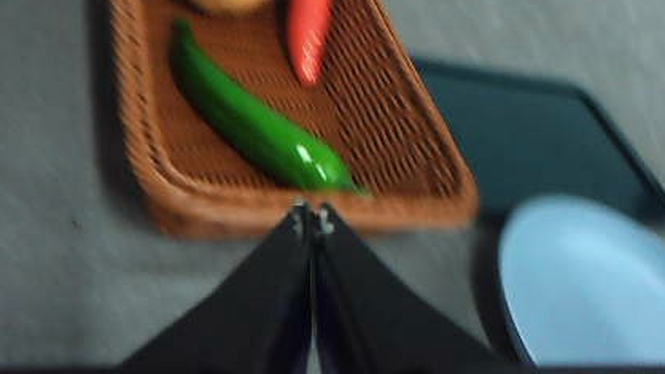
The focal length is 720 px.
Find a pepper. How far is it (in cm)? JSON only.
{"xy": [253, 121], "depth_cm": 39.4}
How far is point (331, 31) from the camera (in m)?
0.517
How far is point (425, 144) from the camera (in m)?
0.428
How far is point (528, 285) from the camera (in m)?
0.452
